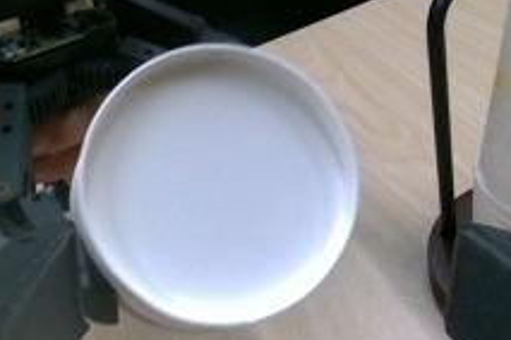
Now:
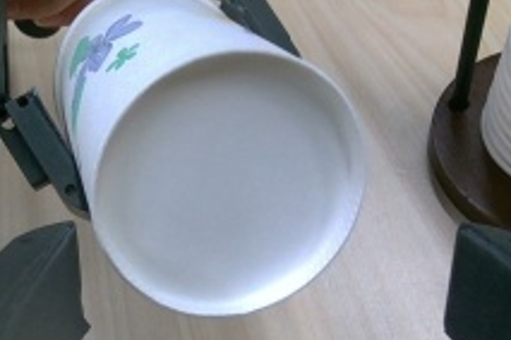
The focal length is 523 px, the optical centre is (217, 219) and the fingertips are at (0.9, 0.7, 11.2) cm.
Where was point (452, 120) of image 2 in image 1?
[445, 249]
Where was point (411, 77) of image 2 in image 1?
[405, 214]
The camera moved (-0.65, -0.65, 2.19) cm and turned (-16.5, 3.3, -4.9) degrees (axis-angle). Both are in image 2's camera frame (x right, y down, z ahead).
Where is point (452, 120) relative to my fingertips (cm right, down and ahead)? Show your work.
Same point in image 1: (445, 249)
Lens distortion: small
Without the rotation = (445, 249) rotated by (16.5, -3.3, 4.9) degrees = (417, 116)
Parallax in x = 417 - 452 = -35 px
Pixels from centre = 417 - 217 = 200 px
Depth = (focal length × move right - pixels from centre × move ahead) / parallax = (523 × (-0.65) - 200 × 2.19) / (-35) = (-339.95 - 438) / (-35) = -777.95 / (-35) = 22.2 cm
Right of the camera = (x - centre x) × depth / focal length = (452 - 217) × 22.2 / 523 = 10.0 cm
Down from the camera = (y - centre y) × depth / focal length = (120 - 219) × 22.2 / 523 = -4.2 cm
Offset = (right, down, depth) - fingertips = (10.0, -4.2, 22.2) - (0.9, 0.7, 11.2) = (9.1, -4.9, 11.0) cm
Would the fingertips close on that exact spot? no
